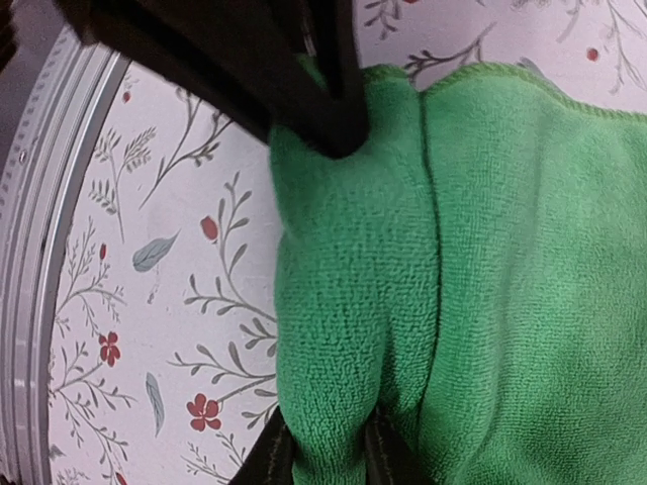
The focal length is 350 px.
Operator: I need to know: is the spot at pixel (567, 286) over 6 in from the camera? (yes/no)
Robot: No.
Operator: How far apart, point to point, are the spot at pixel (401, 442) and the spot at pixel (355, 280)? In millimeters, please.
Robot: About 40 mm.
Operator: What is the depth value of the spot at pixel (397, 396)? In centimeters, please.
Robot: About 8.5 cm.
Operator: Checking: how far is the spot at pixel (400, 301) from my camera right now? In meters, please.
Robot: About 0.080 m.
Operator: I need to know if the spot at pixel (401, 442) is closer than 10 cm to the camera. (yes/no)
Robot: Yes.
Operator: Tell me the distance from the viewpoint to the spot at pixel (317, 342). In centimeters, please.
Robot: About 7.6 cm.
